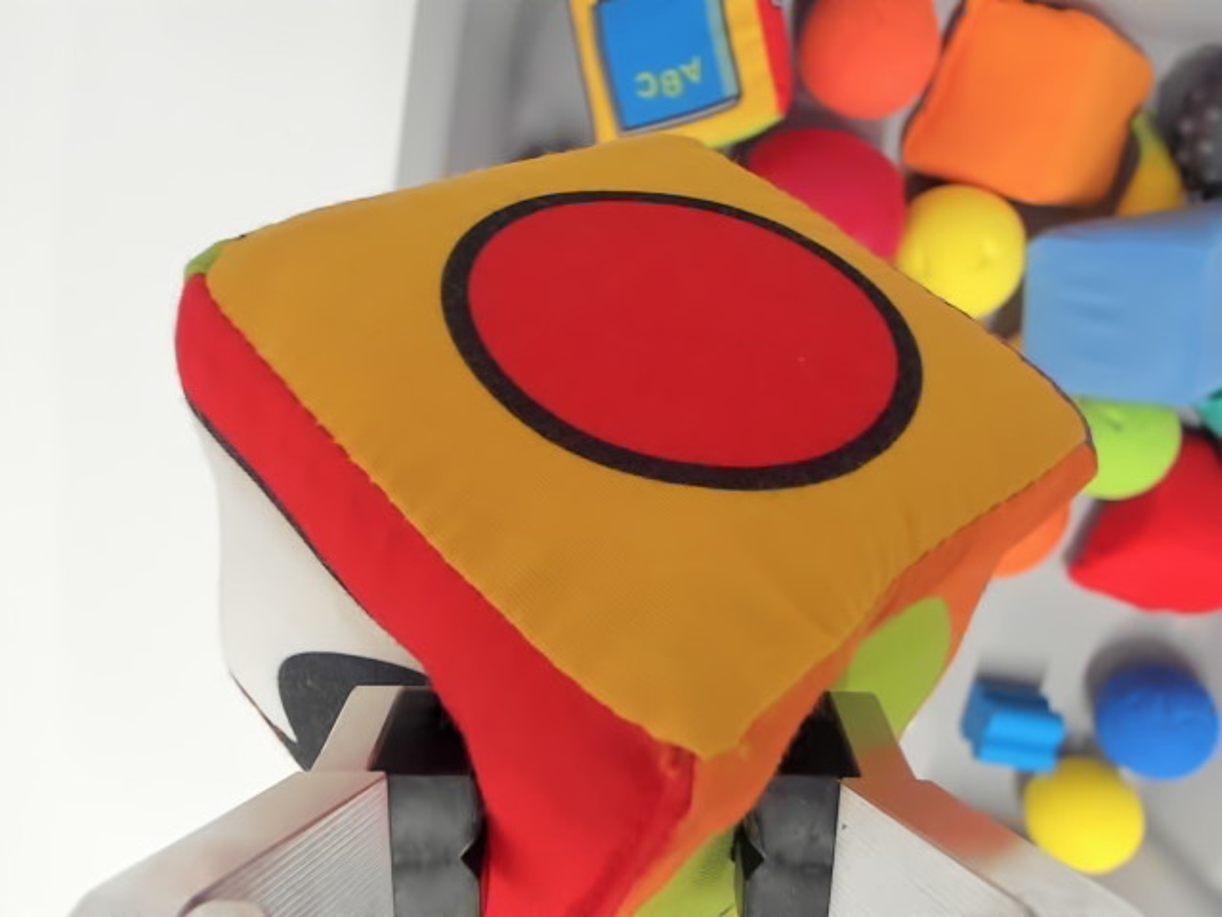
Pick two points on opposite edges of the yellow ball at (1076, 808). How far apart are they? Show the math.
Physical size ≈ 6.3 cm
Edges: (1044, 776), (1127, 860)
Size in pixels = √((1127 - 1044)² + (860 - 776)²) = 118 px
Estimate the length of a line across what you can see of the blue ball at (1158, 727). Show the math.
Physical size ≈ 5.9 cm
Edges: (1158, 665), (1158, 778)
Size in pixels = 778 - 665 = 113 px
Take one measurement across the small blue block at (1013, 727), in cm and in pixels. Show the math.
Physical size ≈ 4.3 cm
Edges: (1005, 762), (1023, 686)
Size in pixels = √((1023 - 1005)² + (762 - 686)²) = 78 px
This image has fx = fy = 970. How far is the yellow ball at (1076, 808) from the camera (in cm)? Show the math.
Depth = focal length · physical size / size in pixels = 970 · 6.3 / 118 = 51.8 cm
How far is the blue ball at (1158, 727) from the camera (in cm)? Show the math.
Depth = focal length · physical size / size in pixels = 970 · 5.9 / 113 = 50.6 cm
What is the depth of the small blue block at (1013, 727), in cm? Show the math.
Depth = focal length · physical size / size in pixels = 970 · 4.3 / 78 = 53.5 cm
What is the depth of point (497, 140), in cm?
42.7
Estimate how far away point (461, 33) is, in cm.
35.0
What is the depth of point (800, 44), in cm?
41.8
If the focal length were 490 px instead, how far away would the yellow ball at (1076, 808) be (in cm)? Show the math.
Depth = focal length · physical size / size in pixels = 490 · 6.3 / 118 = 26.2 cm
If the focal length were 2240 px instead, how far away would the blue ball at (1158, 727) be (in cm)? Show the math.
Depth = focal length · physical size / size in pixels = 2240 · 5.9 / 113 = 117.0 cm
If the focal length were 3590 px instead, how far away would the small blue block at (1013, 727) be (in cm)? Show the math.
Depth = focal length · physical size / size in pixels = 3590 · 4.3 / 78 = 197.9 cm
